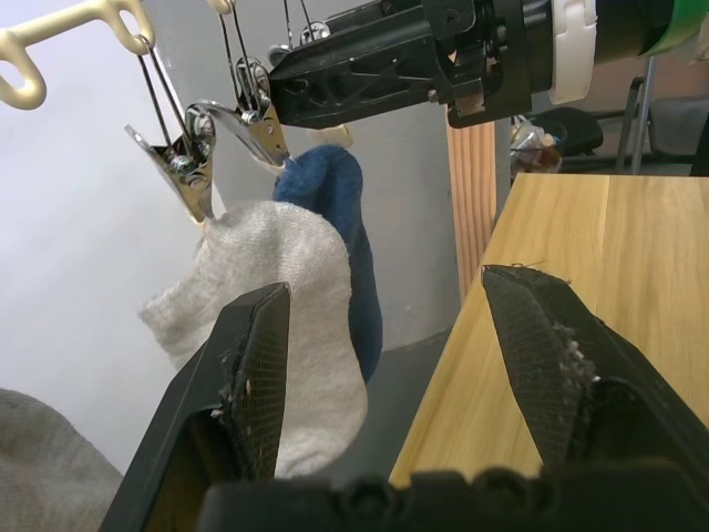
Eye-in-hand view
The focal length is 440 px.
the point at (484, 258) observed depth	425 millimetres
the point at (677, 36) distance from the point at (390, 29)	102 millimetres
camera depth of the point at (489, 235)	466 millimetres
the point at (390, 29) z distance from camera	145 millimetres
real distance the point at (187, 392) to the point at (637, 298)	375 millimetres
